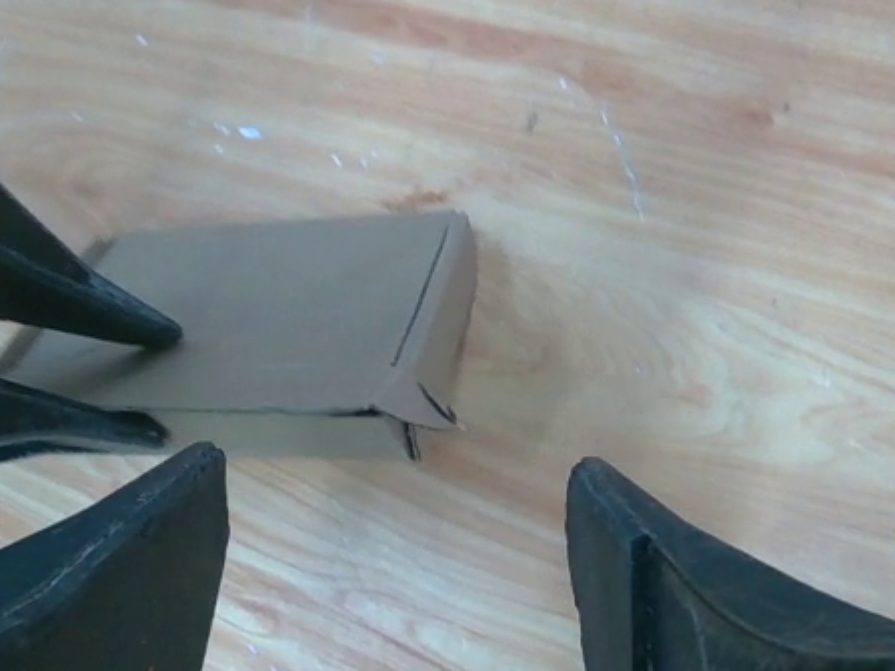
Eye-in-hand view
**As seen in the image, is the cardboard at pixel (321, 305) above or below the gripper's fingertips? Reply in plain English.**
In the image, the cardboard at pixel (321, 305) is above the gripper's fingertips.

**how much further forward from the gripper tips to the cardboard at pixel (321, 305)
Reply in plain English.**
Looking down the gripper's axis, the fingertips are behind the cardboard by 8.3 centimeters.

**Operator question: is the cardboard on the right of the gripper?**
No

